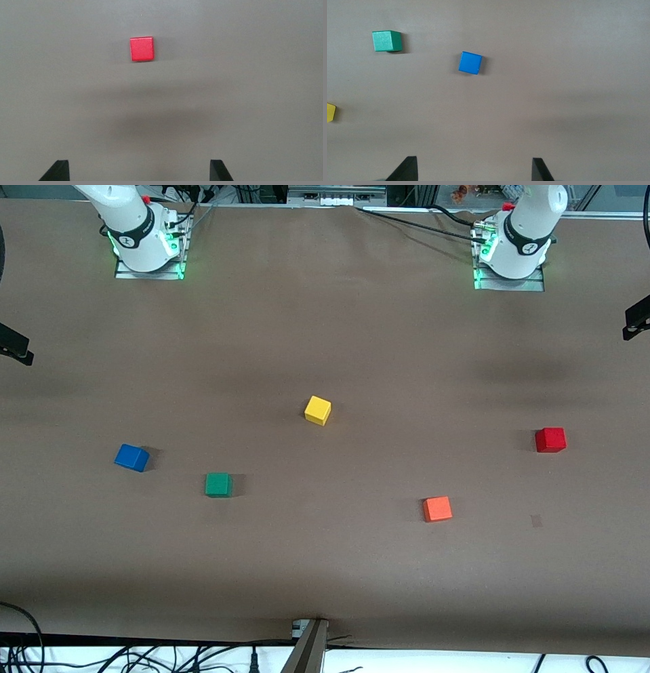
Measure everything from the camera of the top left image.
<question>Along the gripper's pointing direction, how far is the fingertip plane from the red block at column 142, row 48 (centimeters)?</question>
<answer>36</answer>
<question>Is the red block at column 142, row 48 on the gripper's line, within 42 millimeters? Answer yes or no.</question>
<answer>no</answer>
